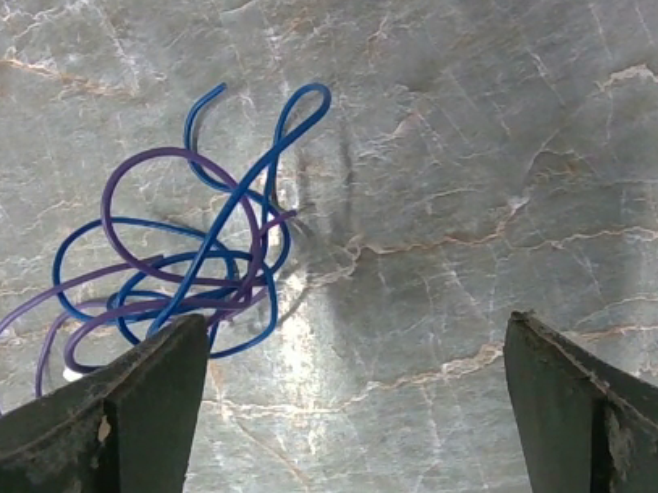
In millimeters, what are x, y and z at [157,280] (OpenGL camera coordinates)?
(-54, -11, -202)

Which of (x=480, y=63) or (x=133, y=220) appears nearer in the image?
(x=480, y=63)

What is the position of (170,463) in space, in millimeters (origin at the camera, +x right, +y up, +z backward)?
(-31, -42, -124)

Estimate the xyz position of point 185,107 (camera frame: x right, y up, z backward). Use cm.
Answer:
(-4.2, 4.1, -19.0)

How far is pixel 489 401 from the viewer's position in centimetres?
18.1

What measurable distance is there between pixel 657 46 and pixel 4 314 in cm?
21.8

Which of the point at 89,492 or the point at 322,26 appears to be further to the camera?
the point at 322,26

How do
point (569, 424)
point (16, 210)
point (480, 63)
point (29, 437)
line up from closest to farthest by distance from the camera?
point (29, 437), point (569, 424), point (480, 63), point (16, 210)

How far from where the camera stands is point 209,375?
0.669 feet

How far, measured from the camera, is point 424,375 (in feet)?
0.605

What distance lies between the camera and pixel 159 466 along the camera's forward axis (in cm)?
11.7

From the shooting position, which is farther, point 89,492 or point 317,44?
point 317,44

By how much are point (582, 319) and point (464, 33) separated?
8.3 centimetres

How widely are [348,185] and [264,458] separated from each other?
3.65 inches

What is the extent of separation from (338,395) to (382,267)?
0.043 metres

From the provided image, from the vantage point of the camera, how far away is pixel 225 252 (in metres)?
0.191

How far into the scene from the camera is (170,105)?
19.1cm

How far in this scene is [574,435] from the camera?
102 mm

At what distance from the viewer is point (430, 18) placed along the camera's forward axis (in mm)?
166

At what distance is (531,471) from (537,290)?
5.7 cm

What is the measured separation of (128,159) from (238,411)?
0.283ft

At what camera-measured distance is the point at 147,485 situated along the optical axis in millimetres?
110

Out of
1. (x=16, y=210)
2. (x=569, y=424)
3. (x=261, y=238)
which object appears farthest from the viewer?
(x=16, y=210)
